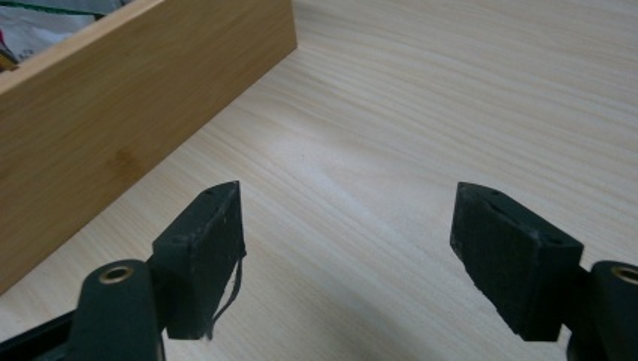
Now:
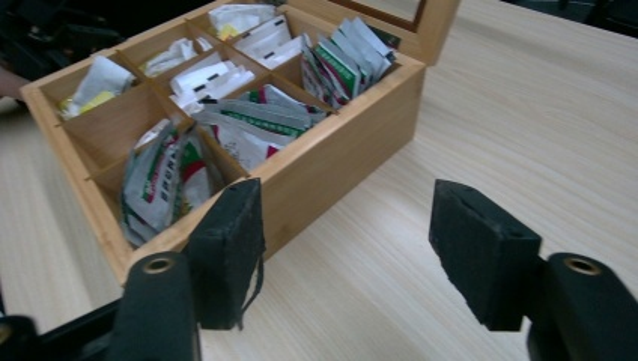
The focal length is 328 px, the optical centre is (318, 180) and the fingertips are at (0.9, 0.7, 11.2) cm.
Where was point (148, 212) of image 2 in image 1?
out of view
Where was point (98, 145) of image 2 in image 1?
out of view
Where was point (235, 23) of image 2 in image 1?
out of view
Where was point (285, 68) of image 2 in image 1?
out of view
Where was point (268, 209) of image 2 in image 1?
[71, 121]
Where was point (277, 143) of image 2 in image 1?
[75, 32]
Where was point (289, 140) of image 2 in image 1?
[86, 23]
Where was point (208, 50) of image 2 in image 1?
out of view
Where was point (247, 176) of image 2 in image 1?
[13, 69]
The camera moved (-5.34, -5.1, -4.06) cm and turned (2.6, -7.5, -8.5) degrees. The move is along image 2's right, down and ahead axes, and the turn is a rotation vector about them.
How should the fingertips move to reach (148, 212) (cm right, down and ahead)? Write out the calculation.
Same point in image 1: out of view, so can't triangulate
Depth ≈ 17.9 cm
Right of the camera = (x - centre x) * depth / focal length = (148 - 318) * 17.9 / 328 = -9.3 cm
Down from the camera = (y - centre y) * depth / focal length = (212 - 180) * 17.9 / 328 = 1.7 cm
Offset = (right, down, depth) - fingertips = (-9.3, 1.7, 17.9) - (0.9, 0.7, 11.2) = (-10.2, 1.0, 6.7) cm
Is that point where the fingertips would close? no
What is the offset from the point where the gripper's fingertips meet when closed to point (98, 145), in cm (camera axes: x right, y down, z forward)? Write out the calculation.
Same point in image 1: out of view, so can't triangulate
Depth ≈ 25.4 cm
Right of the camera ≈ -17.2 cm
Down from the camera ≈ -2.7 cm
Offset = (right, down, depth) - fingertips = (-17.2, -2.7, 25.4) - (0.9, 0.7, 11.2) = (-18.1, -3.4, 14.2) cm
Is that point where the fingertips would close? no
